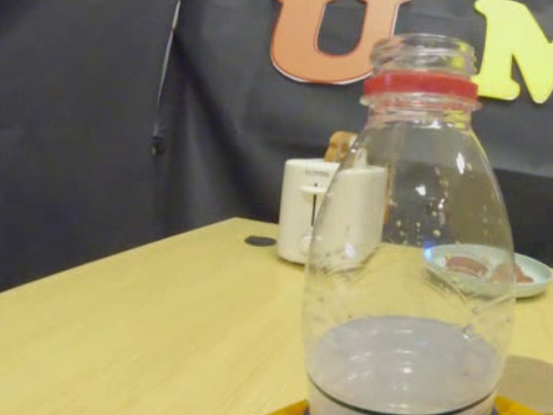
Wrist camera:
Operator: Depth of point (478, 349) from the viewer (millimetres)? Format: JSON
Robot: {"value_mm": 86}
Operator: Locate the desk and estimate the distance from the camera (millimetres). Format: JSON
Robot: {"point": [110, 370], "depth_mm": 296}
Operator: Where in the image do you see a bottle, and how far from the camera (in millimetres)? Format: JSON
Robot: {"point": [405, 334], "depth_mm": 88}
